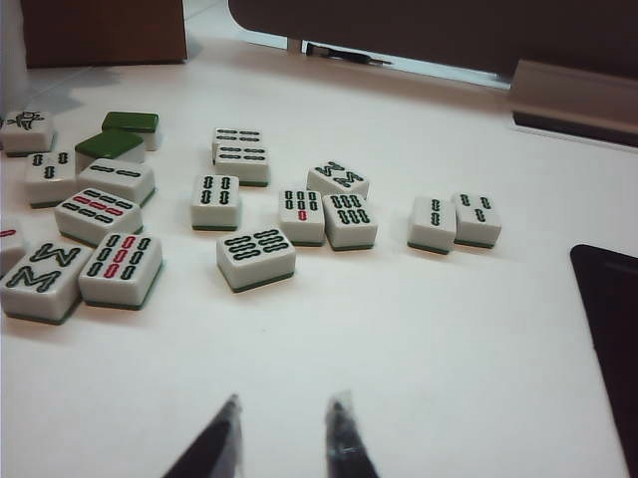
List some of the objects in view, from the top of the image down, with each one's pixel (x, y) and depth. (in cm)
- brown box: [57, 33], 52.6 cm
- green mahjong tile: [142, 122], 41.5 cm
- white mahjong tile: [21, 132], 37.6 cm
- white mahjong tile: [238, 137], 41.1 cm
- green mahjong tile: [110, 143], 37.9 cm
- white mahjong tile: [250, 164], 38.0 cm
- white mahjong tile: [331, 177], 37.4 cm
- white mahjong tile: [50, 178], 32.6 cm
- white mahjong tile: [134, 182], 33.4 cm
- white mahjong tile: [215, 199], 33.0 cm
- white mahjong tile: [301, 213], 32.8 cm
- white mahjong tile: [90, 214], 29.9 cm
- white mahjong tile: [478, 220], 34.8 cm
- white mahjong tile: [433, 224], 33.7 cm
- white mahjong tile: [350, 225], 32.4 cm
- white mahjong tile: [13, 245], 26.7 cm
- white mahjong tile: [246, 260], 28.0 cm
- white mahjong tile: [123, 269], 26.2 cm
- white mahjong tile: [42, 286], 24.4 cm

